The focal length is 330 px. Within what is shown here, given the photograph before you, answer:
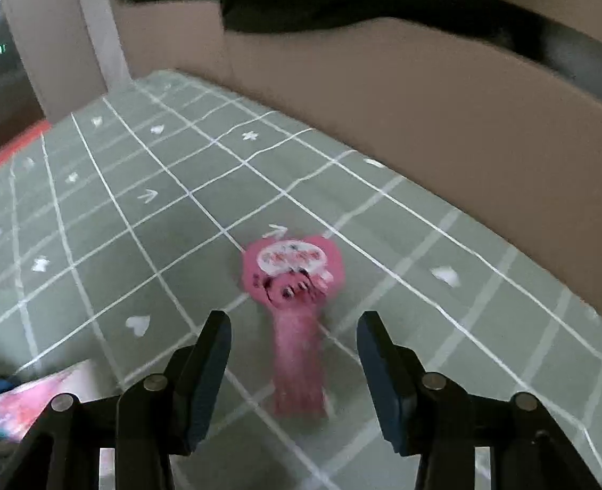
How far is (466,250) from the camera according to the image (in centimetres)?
18.4

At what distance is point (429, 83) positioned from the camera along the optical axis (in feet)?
0.563

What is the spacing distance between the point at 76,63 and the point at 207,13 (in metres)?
0.510

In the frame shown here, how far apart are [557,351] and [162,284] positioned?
0.232 meters

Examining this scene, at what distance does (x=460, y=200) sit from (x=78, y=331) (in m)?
0.258

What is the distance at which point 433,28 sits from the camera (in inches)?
5.75

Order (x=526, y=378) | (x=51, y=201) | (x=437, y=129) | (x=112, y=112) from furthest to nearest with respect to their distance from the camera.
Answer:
(x=112, y=112)
(x=51, y=201)
(x=437, y=129)
(x=526, y=378)

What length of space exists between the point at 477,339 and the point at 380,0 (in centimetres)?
19.7

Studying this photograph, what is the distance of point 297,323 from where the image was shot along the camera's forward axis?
0.147 meters

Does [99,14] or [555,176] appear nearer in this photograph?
[555,176]

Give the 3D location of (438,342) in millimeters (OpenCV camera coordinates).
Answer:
(69, 49, 150)

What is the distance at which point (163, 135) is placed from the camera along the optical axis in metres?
0.279

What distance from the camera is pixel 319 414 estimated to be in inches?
5.17

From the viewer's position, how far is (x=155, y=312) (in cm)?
16.5

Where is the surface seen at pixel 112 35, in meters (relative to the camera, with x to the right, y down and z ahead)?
(-0.434, -0.479, 0.548)

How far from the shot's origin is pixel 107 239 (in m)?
0.198

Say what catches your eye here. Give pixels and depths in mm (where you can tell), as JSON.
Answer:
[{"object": "small pink wrapper", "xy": [293, 283], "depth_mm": 154}, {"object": "pack", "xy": [23, 400]}]

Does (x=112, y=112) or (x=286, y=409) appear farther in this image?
(x=112, y=112)
